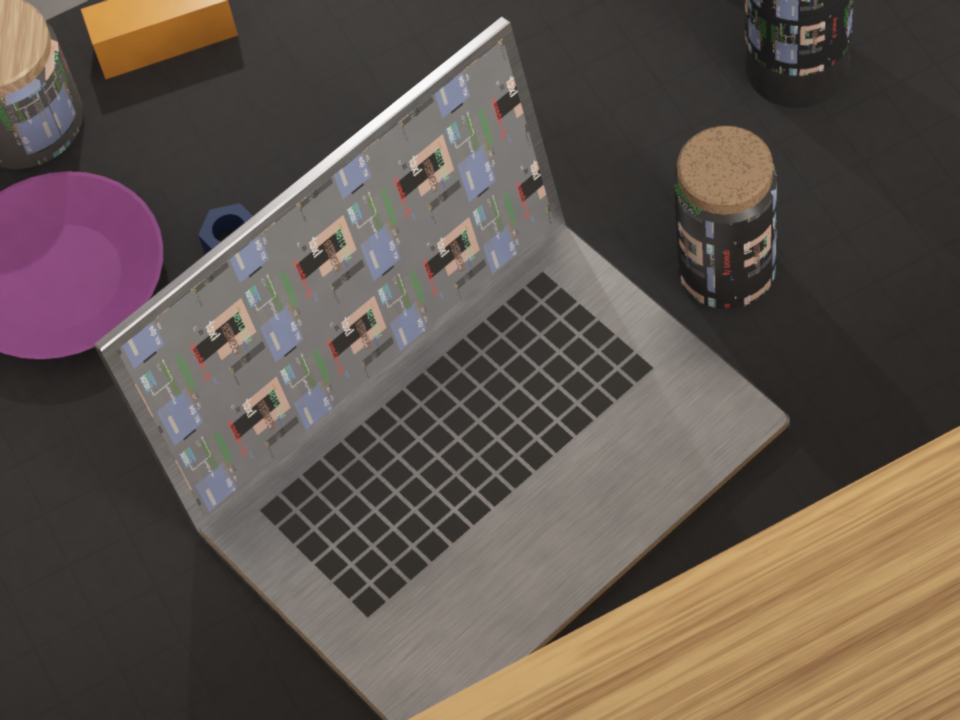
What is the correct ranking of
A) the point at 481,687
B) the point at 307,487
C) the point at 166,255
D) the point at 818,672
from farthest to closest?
the point at 166,255, the point at 307,487, the point at 818,672, the point at 481,687

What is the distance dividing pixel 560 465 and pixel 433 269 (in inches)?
6.28

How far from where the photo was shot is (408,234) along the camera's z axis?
1.714 meters

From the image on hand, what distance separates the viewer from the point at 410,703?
1.659m

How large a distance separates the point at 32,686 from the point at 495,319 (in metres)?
0.403

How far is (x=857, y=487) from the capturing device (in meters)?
1.469

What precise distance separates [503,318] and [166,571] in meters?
0.291

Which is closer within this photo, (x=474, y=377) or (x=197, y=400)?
(x=197, y=400)

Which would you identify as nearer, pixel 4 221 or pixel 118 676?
pixel 118 676

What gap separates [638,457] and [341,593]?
219mm

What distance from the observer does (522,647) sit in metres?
1.671

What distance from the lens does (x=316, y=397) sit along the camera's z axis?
5.720 ft

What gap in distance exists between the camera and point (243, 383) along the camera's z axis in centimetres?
168.2

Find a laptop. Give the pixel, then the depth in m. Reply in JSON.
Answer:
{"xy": [431, 398], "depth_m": 1.768}

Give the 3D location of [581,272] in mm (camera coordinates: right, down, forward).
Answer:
(71, -61, 1807)

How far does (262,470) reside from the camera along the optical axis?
174.8cm

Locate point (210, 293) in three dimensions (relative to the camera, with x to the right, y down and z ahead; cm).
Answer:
(-16.9, -4.2, 161.0)

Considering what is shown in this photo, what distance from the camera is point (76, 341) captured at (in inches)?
71.44

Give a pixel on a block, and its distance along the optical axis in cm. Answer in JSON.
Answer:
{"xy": [154, 30], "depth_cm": 191.7}
